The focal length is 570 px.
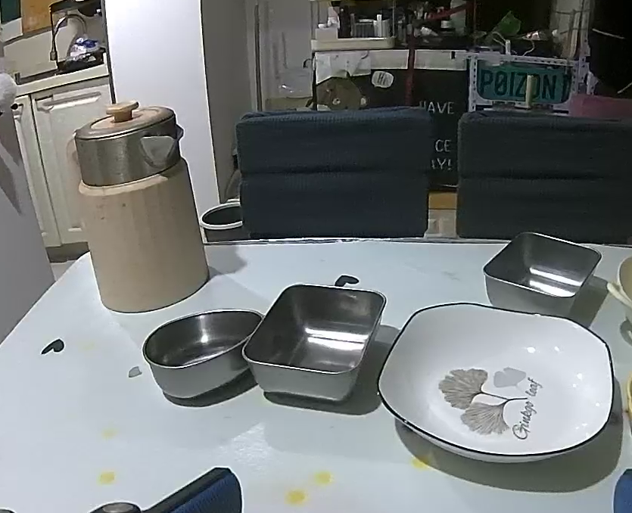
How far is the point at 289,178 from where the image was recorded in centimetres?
111.6

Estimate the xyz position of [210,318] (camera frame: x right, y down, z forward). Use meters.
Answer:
(-0.102, 0.056, 0.536)

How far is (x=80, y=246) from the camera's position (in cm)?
261.6

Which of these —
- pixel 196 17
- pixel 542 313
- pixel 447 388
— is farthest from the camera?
pixel 196 17

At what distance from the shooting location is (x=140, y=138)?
576mm

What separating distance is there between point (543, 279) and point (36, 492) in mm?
570

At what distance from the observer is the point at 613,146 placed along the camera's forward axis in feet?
3.209

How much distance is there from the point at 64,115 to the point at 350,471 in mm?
2417

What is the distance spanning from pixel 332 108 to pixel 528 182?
1.350 meters

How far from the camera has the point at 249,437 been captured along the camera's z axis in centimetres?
43.4

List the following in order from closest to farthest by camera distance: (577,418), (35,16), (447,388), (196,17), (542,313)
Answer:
(577,418) < (447,388) < (542,313) < (196,17) < (35,16)

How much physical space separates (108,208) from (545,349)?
18.24 inches

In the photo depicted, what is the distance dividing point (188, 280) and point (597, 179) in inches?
31.52

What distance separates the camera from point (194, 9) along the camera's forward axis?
6.657 ft

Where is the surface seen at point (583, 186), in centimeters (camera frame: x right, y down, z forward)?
(51.5, -15.0, 102.0)

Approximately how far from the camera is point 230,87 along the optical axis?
92.92 inches

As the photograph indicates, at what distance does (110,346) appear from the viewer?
575 millimetres

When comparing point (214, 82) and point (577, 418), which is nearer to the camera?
point (577, 418)

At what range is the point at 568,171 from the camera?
1011mm

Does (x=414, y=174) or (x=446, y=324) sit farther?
(x=414, y=174)

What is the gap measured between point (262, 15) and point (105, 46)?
28.09 inches

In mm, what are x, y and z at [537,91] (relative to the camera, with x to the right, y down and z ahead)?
(810, -653, 1992)
